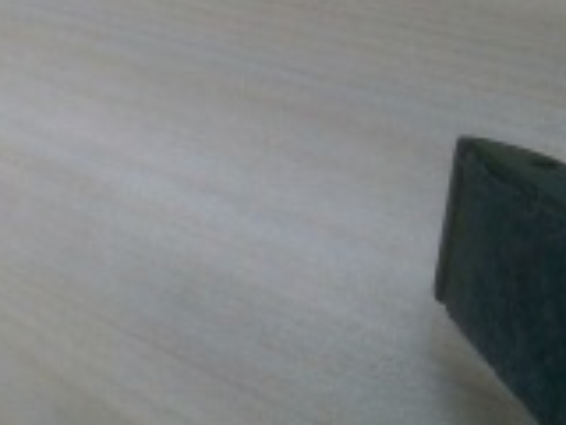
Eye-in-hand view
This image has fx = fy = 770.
Between the spot at pixel [51, 423] and the spot at pixel [238, 58], the one closer to the camera is the spot at pixel [51, 423].
The depth of the spot at pixel [313, 270] is 13.6 cm.
The depth of the spot at pixel [199, 249] is 14.0 cm.
